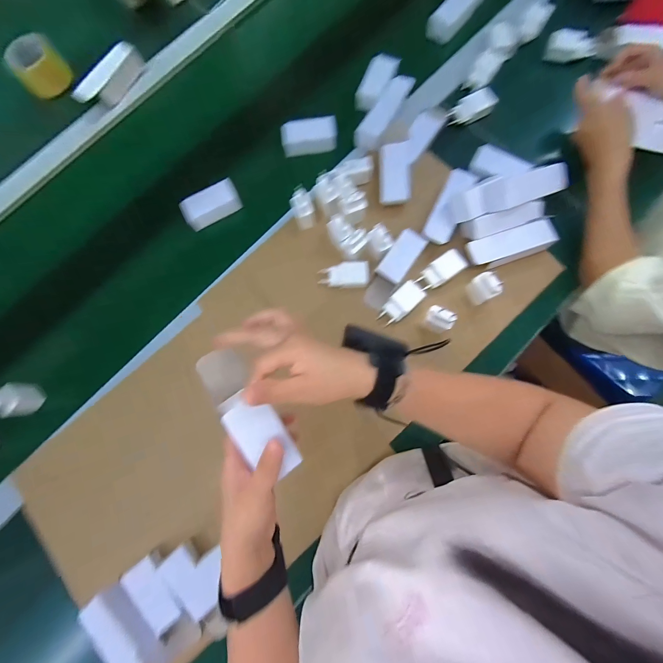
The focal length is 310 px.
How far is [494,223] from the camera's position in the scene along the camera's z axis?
47.5 centimetres

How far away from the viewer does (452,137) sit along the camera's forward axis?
587 mm

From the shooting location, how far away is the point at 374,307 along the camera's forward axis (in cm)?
49.8

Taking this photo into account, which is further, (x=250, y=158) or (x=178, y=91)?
(x=250, y=158)

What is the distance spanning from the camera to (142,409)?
519 mm

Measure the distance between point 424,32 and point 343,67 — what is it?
0.569 feet

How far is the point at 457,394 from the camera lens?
1.023 ft

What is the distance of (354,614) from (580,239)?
1.948 ft

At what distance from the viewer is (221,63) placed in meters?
0.66

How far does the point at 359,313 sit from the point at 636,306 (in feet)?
1.25

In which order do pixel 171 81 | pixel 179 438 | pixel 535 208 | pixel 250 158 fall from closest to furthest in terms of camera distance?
pixel 535 208
pixel 179 438
pixel 171 81
pixel 250 158

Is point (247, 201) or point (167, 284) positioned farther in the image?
point (247, 201)

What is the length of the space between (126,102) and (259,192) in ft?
0.98

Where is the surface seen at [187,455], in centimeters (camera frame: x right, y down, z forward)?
(-26.3, 22.5, 55.8)

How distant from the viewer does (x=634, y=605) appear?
0.13 m

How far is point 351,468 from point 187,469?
30.7 cm

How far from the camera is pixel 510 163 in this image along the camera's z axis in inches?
20.45

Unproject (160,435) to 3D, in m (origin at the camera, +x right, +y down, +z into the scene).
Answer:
(-0.299, 0.181, 0.535)

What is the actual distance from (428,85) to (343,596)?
31.06 inches

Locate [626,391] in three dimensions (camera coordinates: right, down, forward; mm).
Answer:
(711, 144, 737)

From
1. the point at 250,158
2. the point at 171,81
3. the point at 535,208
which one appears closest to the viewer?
the point at 535,208

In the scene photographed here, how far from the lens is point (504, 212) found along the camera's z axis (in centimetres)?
47.5

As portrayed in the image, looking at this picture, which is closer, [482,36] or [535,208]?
[535,208]
